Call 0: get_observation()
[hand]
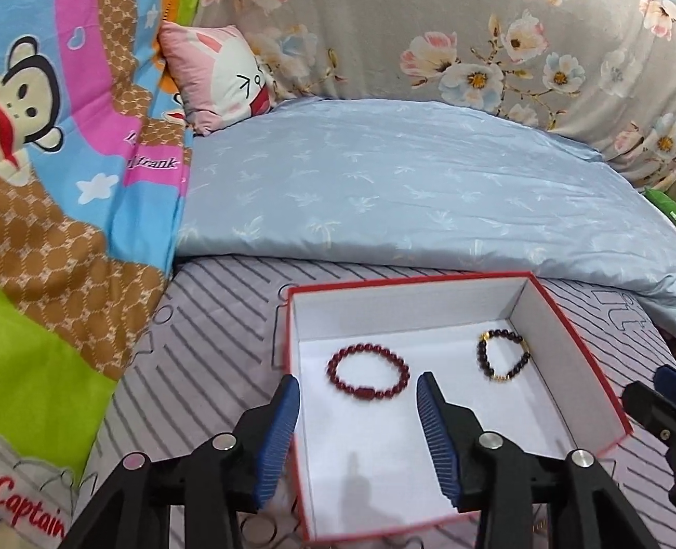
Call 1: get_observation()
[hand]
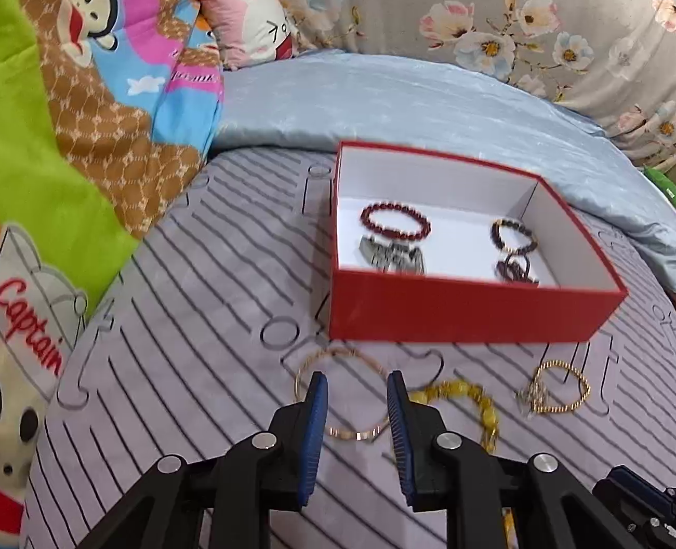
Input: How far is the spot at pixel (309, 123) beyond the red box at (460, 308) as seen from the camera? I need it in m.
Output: 0.217
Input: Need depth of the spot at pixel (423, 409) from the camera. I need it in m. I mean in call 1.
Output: 0.091
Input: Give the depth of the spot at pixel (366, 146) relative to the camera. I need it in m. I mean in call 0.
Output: 0.612
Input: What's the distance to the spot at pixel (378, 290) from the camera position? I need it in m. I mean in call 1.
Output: 0.169
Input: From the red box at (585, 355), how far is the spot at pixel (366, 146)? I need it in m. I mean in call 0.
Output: 0.545
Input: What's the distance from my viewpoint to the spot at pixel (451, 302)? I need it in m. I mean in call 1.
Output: 0.176
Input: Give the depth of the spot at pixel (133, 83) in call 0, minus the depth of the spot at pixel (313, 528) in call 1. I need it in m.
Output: 0.342
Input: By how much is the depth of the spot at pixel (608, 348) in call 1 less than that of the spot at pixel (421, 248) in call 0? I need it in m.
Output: 0.138
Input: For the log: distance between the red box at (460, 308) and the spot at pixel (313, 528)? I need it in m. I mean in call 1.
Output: 0.150
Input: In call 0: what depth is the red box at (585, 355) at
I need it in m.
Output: 0.196
